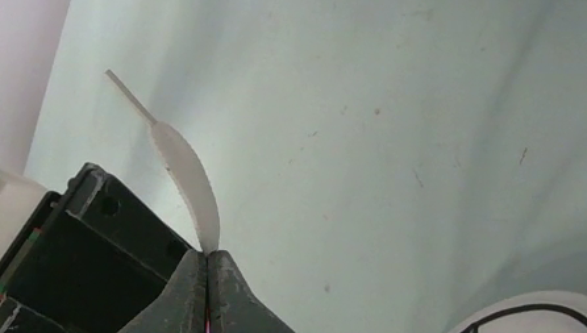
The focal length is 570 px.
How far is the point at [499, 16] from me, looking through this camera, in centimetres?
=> approximately 37.2 cm
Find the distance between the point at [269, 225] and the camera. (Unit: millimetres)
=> approximately 477 mm
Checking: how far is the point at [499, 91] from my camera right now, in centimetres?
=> approximately 36.7 cm
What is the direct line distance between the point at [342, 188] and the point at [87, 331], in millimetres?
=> approximately 258 mm
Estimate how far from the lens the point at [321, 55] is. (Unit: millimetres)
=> approximately 459 mm
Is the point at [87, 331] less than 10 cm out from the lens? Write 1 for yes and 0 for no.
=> 0
